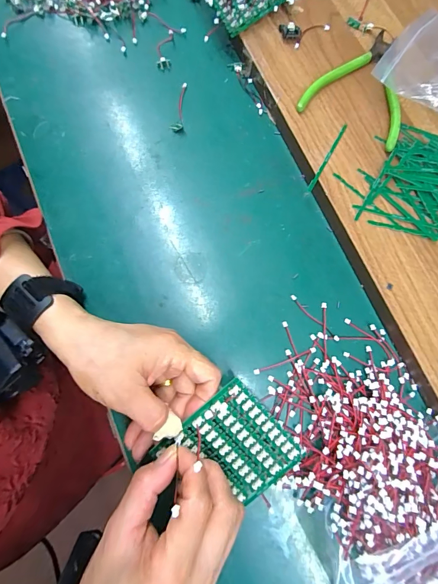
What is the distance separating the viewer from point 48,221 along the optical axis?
33.9 centimetres

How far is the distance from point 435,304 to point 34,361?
343 millimetres

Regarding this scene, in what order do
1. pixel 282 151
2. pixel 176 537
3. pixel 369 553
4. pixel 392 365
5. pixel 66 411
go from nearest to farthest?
pixel 176 537, pixel 369 553, pixel 392 365, pixel 282 151, pixel 66 411

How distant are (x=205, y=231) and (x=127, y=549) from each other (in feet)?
0.804

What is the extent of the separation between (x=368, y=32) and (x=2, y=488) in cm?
54.2

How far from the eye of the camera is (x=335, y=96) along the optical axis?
33.8 cm

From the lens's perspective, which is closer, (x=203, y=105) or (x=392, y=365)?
(x=392, y=365)

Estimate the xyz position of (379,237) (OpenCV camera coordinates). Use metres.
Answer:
(0.151, -0.055, 0.309)

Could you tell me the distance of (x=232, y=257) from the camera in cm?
33.4

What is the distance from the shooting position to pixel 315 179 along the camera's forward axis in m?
0.321

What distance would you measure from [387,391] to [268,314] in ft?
0.389

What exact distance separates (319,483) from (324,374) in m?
0.082

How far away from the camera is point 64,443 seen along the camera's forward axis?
39.8 cm

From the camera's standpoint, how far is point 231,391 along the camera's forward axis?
26.6 centimetres

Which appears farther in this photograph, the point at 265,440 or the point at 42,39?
the point at 42,39

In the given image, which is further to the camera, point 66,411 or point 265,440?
point 66,411

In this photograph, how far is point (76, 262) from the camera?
1.083ft

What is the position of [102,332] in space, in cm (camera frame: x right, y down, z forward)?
(-8.2, 2.5, 25.8)

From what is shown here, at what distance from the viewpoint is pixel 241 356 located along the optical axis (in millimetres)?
317

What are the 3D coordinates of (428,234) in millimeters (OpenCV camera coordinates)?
(198, -58, 306)

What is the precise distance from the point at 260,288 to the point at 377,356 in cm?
12.3

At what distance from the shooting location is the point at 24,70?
0.366m

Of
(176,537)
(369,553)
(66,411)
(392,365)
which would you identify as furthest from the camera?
(66,411)
